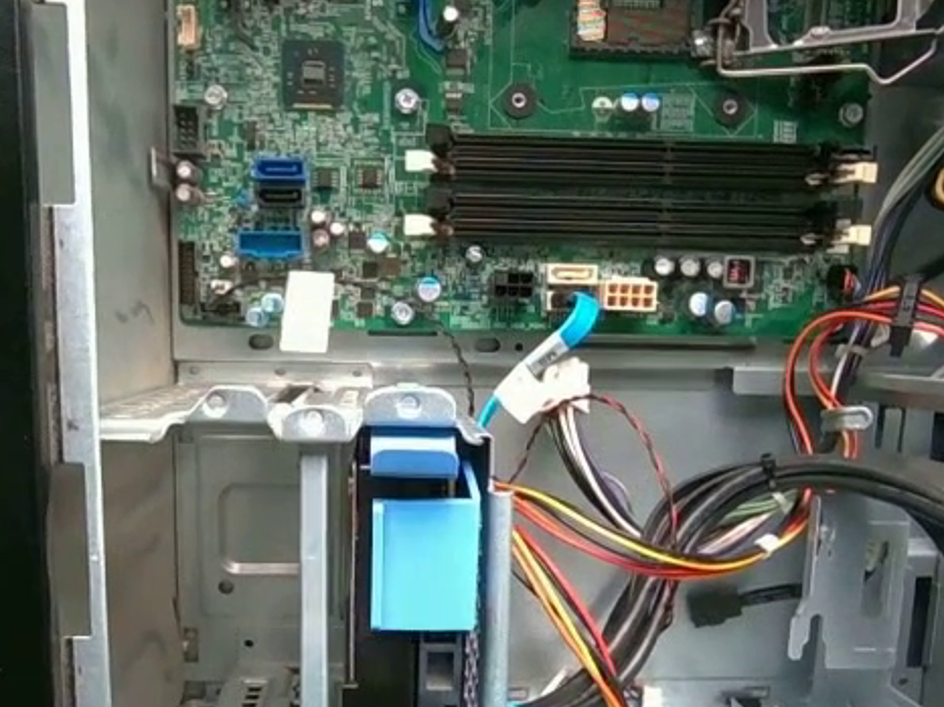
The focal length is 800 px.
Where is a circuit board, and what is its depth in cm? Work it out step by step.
Location: (319, 63)
Edge pixels: (175, 142), (859, 142)
Apparent span = 859 - 175 = 684 px
Real span ≈ 23.8 cm
Distance from the camera = focal length * real span / apparent span = 800 * 23.8 / 684 = 27.8 cm
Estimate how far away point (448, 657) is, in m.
0.16
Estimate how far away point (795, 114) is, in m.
0.28
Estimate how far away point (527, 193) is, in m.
0.28
